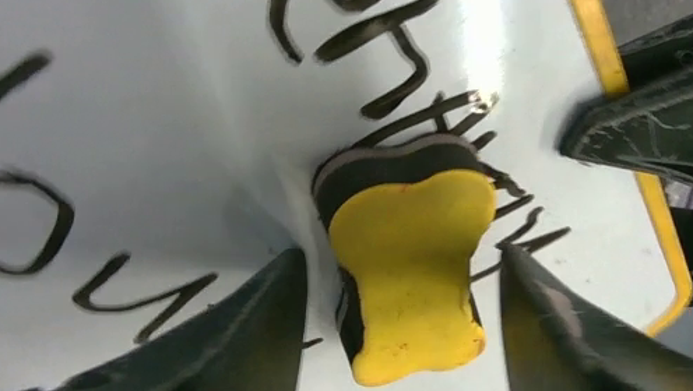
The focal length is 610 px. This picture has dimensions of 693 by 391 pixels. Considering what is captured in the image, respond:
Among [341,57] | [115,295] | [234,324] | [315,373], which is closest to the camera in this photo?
[234,324]

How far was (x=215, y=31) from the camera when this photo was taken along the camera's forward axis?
0.11 meters

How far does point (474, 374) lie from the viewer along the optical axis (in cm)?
18.3

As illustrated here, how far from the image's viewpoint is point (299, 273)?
133 mm

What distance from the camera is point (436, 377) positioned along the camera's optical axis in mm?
180

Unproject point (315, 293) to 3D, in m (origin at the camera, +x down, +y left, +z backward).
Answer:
(0.025, 0.007, -0.153)

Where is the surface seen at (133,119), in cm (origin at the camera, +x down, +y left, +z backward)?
(-1.4, 4.0, -11.8)

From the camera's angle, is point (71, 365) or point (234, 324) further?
point (71, 365)

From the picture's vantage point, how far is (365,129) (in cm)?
12.8

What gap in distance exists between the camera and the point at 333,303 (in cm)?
15.6

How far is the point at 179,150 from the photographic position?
4.86 inches

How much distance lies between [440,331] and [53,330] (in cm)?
8.6

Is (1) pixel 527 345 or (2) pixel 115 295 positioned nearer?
(1) pixel 527 345

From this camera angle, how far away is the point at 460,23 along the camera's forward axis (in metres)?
0.12

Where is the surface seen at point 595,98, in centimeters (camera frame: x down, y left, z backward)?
(-2.2, -5.8, -13.4)

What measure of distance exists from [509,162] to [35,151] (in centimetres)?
9.8

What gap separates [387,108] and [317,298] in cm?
5.5

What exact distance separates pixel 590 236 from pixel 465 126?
0.05 meters

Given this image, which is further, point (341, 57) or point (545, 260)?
point (545, 260)

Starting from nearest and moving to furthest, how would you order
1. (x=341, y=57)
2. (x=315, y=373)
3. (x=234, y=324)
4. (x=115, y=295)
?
(x=234, y=324) < (x=341, y=57) < (x=115, y=295) < (x=315, y=373)

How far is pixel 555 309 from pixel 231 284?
0.259ft

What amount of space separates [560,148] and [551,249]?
0.03 metres

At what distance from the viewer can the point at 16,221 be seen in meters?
0.12
